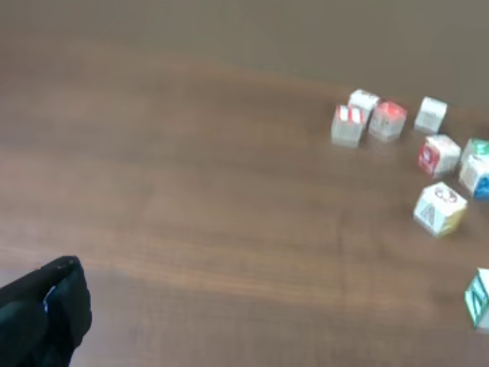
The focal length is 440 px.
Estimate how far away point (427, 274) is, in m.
0.344
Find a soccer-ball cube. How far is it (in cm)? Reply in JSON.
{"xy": [440, 150], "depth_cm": 46.4}
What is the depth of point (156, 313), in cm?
27.3
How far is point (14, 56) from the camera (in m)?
0.525
